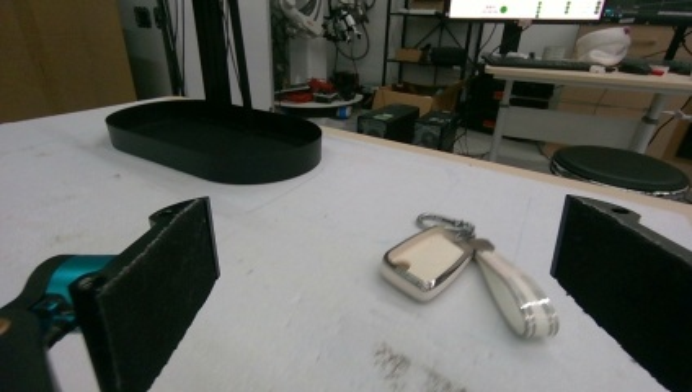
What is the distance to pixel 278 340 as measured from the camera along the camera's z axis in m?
0.183

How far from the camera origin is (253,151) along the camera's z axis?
1.409 ft

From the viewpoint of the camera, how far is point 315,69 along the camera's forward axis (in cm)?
323.6

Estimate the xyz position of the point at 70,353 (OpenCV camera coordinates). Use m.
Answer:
(-0.135, 0.078, 0.173)

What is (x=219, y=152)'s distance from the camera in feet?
1.390

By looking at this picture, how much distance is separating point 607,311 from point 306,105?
122.11 inches

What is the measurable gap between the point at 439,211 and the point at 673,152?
6.927 ft

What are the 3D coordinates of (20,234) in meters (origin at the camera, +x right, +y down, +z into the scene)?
(-0.242, 0.029, 0.263)

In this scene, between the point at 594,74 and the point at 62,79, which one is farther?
the point at 62,79

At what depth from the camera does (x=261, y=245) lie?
258 mm

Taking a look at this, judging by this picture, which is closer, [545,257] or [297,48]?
[545,257]

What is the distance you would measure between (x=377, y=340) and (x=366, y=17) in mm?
3447

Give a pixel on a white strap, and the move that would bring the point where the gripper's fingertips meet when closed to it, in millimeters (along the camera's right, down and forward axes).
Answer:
(505,283), offset (84, 45, 94)

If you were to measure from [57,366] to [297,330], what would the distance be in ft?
0.371

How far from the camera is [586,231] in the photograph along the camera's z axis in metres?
0.082

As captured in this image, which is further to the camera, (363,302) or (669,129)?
(669,129)

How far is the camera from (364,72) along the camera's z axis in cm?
347.8

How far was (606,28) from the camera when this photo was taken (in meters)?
1.416
